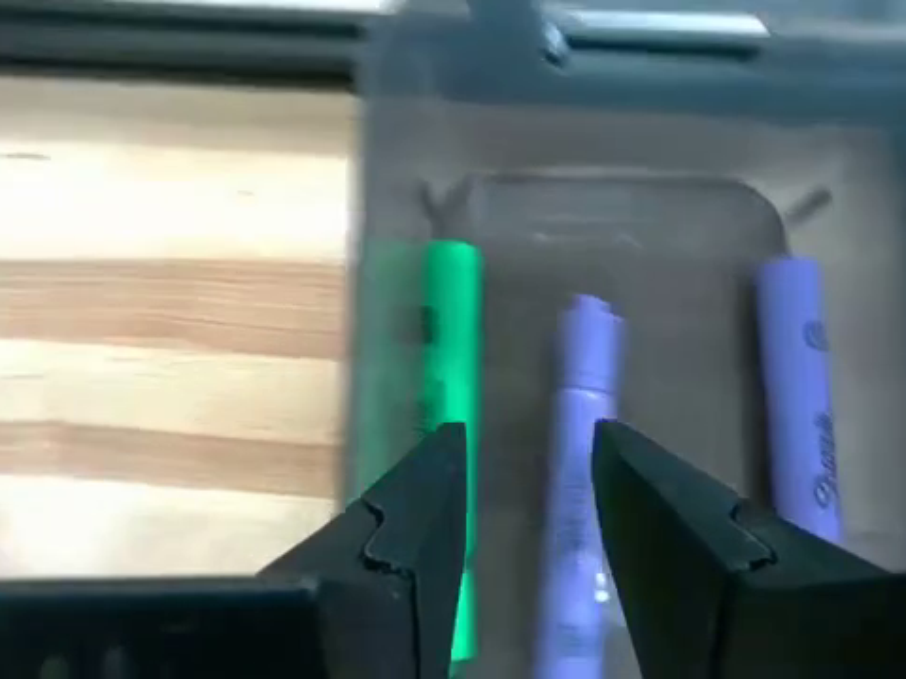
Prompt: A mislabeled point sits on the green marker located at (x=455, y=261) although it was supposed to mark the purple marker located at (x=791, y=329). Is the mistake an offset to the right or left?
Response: left

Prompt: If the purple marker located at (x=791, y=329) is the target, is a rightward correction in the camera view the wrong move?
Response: no

